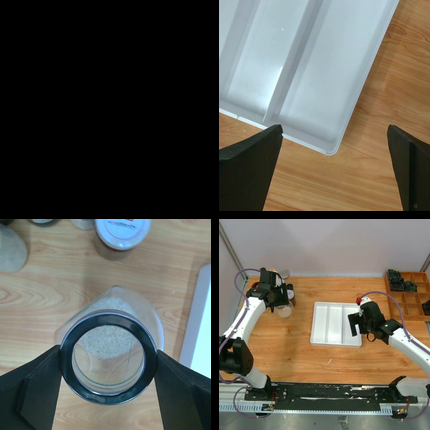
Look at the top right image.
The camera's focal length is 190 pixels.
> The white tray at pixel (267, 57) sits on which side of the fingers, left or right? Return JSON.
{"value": "left"}
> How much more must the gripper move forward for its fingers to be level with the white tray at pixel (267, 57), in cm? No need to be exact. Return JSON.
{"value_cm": 15}
